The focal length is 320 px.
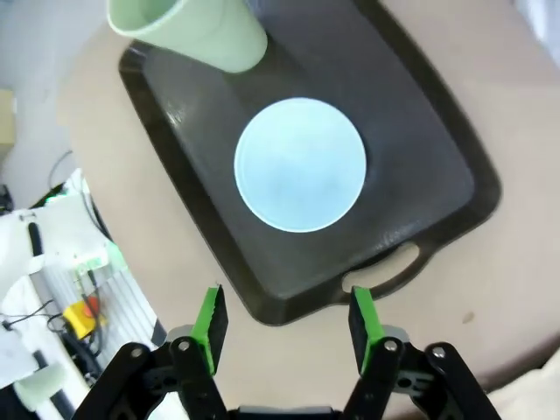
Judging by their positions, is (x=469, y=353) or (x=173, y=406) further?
(x=173, y=406)

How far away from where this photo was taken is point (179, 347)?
9.7cm

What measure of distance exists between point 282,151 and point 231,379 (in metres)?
0.310

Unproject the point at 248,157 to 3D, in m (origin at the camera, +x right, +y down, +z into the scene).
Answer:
(-0.032, -0.053, 0.276)

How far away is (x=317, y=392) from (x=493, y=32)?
1.527ft

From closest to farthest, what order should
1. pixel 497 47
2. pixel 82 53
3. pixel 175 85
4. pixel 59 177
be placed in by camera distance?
pixel 497 47 → pixel 175 85 → pixel 82 53 → pixel 59 177

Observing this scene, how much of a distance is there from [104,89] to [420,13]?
42.3cm

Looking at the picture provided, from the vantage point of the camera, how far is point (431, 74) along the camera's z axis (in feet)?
0.845

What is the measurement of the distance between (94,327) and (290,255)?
0.557 metres

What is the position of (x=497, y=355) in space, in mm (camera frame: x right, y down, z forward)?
(248, 162, 285)

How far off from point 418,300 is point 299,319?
5.27 inches

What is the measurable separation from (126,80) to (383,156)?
0.323 m

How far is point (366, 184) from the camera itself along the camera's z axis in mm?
304

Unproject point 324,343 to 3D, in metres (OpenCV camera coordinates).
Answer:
(0.046, 0.145, 0.343)

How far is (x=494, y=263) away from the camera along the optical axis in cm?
27.8

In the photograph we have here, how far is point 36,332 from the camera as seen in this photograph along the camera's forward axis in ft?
2.207

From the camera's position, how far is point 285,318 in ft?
1.073

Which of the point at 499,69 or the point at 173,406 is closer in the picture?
the point at 499,69

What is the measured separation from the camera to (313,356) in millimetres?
349

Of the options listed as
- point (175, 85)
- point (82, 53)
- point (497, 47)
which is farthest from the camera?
point (82, 53)

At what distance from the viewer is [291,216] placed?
0.274 metres

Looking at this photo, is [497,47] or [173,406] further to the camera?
[173,406]

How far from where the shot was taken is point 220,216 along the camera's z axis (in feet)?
1.162
